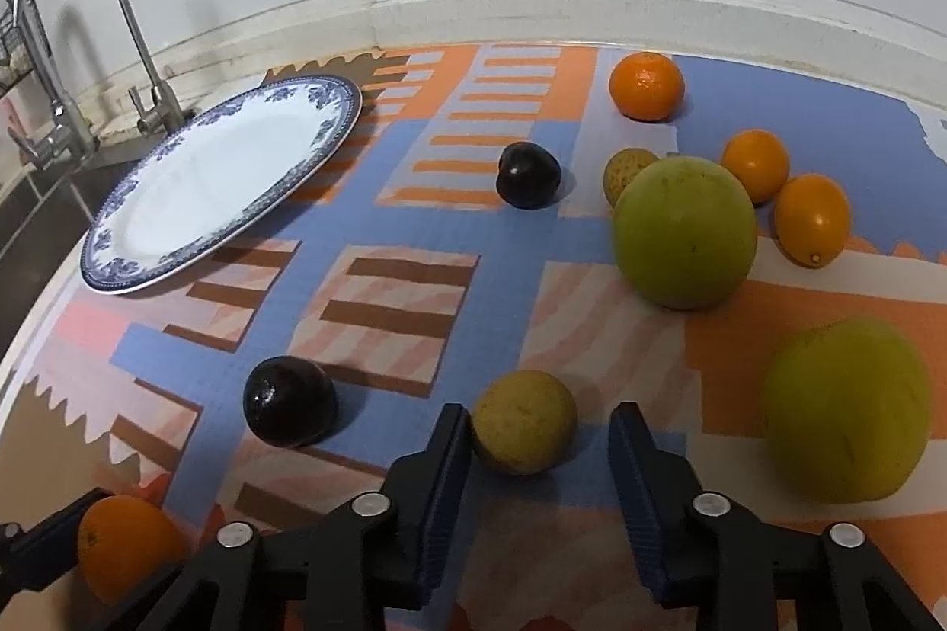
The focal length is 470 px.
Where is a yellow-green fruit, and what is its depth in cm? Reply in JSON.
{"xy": [847, 389], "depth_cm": 8.5}
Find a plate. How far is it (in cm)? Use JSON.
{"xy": [225, 169], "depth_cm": 24.2}
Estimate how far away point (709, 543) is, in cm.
7.0
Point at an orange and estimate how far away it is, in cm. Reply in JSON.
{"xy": [644, 83], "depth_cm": 21.8}
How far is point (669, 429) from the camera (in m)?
0.13
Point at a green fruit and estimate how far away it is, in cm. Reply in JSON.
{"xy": [683, 221], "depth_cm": 13.0}
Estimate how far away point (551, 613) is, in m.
0.10
